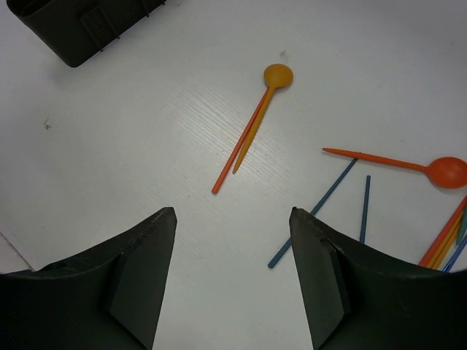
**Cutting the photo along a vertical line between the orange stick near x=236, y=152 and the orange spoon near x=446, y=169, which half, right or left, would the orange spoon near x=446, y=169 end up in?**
Right.

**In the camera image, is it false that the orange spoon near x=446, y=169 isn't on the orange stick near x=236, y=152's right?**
Yes.

